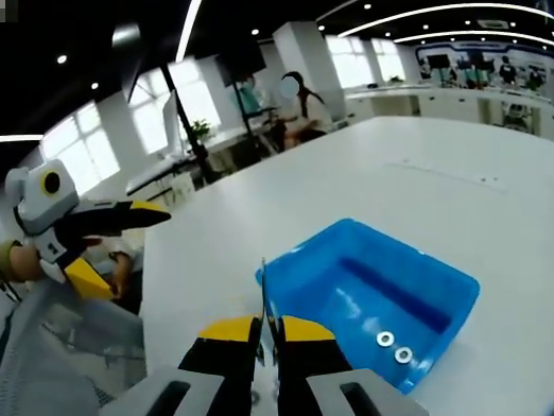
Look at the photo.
What's the range from the camera to point (360, 305)? 19.4 cm
Give the depth of point (343, 298) relative to the camera. 20.8 cm
In the actual world, point (457, 205) is how far from point (140, 55)? 85.8 cm
